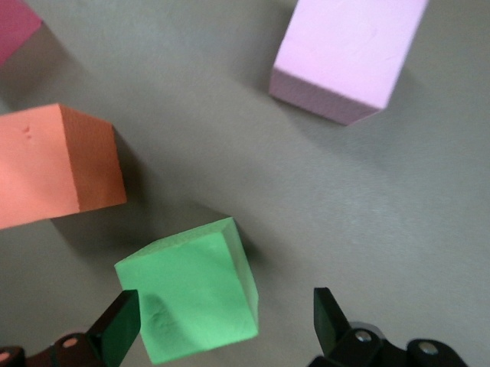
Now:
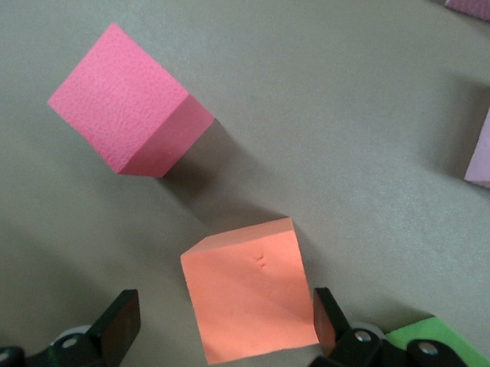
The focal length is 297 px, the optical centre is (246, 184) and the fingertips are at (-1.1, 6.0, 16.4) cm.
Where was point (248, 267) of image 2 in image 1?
[14, 139]
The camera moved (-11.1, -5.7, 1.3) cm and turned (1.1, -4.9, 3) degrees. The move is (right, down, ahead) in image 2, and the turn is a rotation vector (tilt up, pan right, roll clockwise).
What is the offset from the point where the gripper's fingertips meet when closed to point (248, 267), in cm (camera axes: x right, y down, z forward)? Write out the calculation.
In image 1: (14, 139)
Lens distortion: small
Without the rotation = (14, 139) rotated by (-1.1, 4.9, -3) degrees = (51, 158)
Disparity in x = 51 - 248 = -197 px
Pixels from centre = 51 - 246 = -195 px
Depth = (focal length × move right - pixels from centre × move ahead) / disparity = (297 × (-11.1) - (-195) × 1.3) / (-197) = (-3296.7 - (-253.5)) / (-197) = -3043.2 / (-197) = 15.4 cm
Right of the camera = (x - centre x) × depth / focal length = (248 - 246) × 15.4 / 297 = 0.1 cm
Down from the camera = (y - centre y) × depth / focal length = (267 - 184) × 15.4 / 297 = 4.3 cm
From the fingertips = (right, down, depth) - fingertips = (0.1, 4.3, 15.4) - (-1.1, 6.0, 16.4) = (1.2, -1.7, -1.0) cm
Between the fingers? maybe
